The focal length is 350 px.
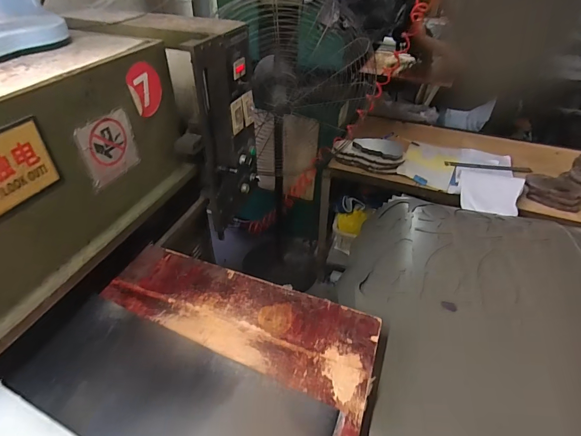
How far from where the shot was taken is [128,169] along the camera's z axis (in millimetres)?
692

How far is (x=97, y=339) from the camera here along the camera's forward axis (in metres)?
0.604

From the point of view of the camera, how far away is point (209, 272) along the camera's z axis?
0.728 metres

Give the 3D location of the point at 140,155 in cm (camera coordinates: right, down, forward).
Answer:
(-30.7, -12.8, 71.8)

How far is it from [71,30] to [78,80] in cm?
27.8

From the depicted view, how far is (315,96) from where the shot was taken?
5.606 ft

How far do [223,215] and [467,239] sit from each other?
0.664m

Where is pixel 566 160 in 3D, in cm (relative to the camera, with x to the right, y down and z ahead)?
(116.2, -24.3, 147.4)

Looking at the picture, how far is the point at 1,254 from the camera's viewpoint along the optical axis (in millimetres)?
500

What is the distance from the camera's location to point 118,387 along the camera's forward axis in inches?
21.38

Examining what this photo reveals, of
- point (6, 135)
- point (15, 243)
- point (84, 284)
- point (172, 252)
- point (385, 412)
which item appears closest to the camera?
point (6, 135)

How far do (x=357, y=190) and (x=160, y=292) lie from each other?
1324mm

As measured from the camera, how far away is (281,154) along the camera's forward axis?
1.522 meters

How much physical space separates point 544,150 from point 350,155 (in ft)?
2.934

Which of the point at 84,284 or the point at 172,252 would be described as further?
the point at 172,252

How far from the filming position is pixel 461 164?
57.35 inches

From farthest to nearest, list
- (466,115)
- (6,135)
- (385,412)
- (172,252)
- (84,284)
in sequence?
(466,115) → (172,252) → (84,284) → (385,412) → (6,135)

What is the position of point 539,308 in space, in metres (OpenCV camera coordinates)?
(0.526, 0.192, 0.741)

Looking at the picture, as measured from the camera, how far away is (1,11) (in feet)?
2.118

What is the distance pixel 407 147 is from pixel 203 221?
40.71 inches

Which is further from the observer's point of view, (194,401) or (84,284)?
(84,284)

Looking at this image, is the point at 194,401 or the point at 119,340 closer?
the point at 194,401

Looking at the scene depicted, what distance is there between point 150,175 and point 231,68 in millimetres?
331
